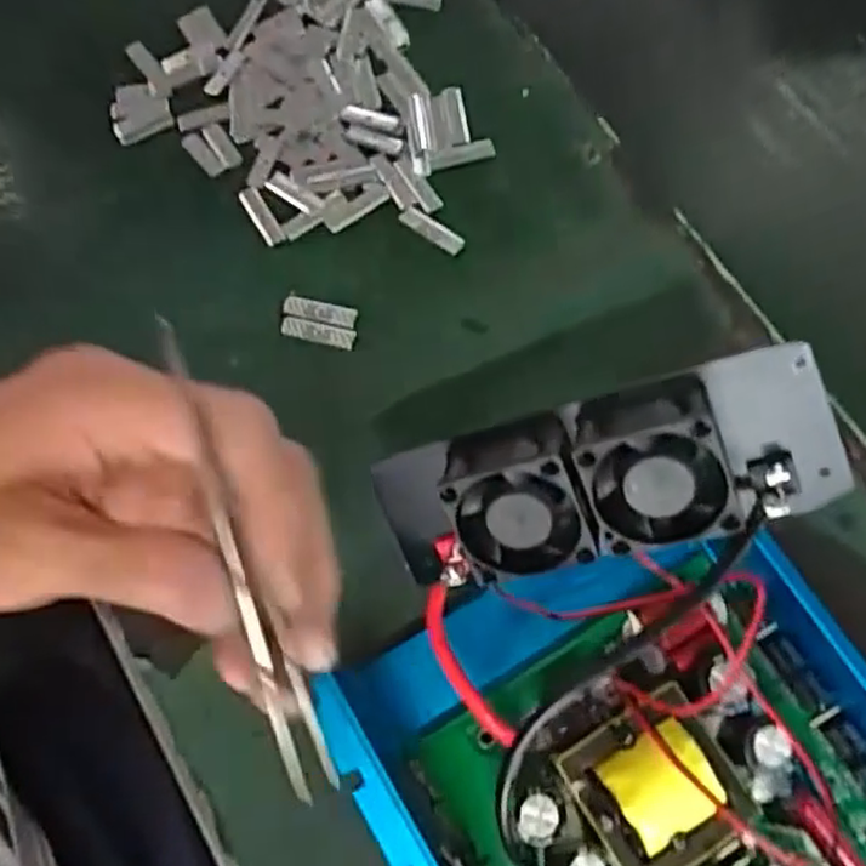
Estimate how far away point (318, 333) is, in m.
0.339
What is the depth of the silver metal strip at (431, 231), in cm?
35.8
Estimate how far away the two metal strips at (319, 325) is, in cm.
34.3
